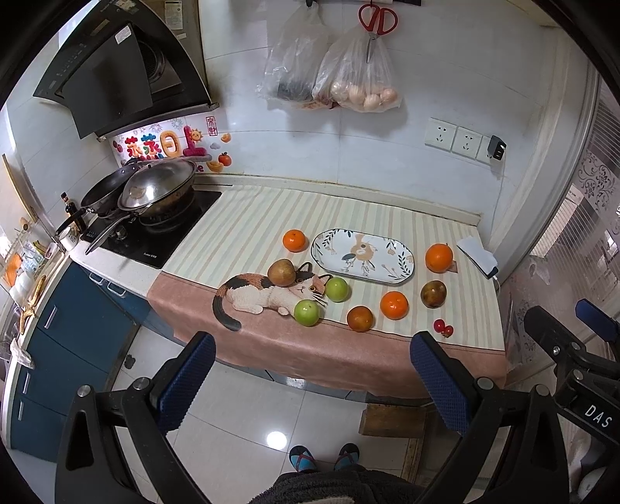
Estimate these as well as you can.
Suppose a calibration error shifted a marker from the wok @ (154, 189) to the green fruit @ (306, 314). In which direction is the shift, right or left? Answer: Right
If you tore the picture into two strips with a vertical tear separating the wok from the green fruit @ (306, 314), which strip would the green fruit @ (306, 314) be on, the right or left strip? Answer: Right
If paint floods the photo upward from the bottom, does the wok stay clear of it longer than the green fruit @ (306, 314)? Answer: Yes
